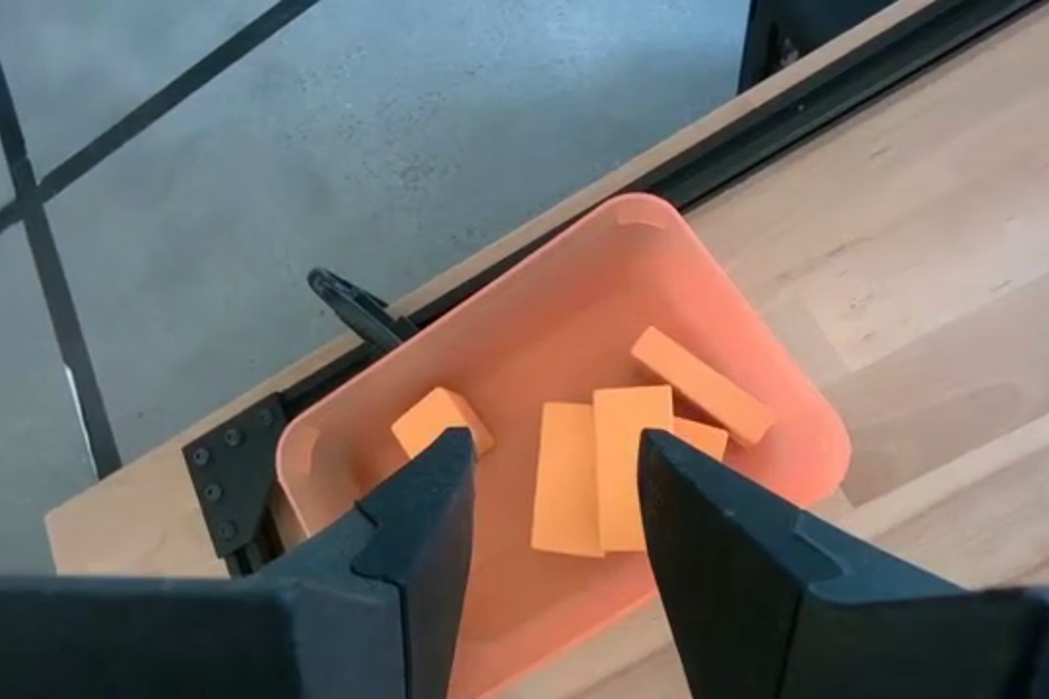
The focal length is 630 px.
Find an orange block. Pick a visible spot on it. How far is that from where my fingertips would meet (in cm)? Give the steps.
Where the fingertips would meet: at (555, 466), depth ≈ 11.0 cm
Orange block: at (735, 408), depth ≈ 24.0 cm
Forward = object depth − fingertip depth = 24.0 − 11.0 = 13.0 cm
Right of the fingertips ≈ 8.1 cm
Down from the fingertips ≈ 0.1 cm
Total distance = √(forward² + right² + down²) = √(13.0² + 8.1² + 0.1²) = 15.3 cm
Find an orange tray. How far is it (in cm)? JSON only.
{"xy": [527, 346], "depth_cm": 28.9}
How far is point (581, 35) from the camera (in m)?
1.24
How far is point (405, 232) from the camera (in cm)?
122.1
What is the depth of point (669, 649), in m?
0.25
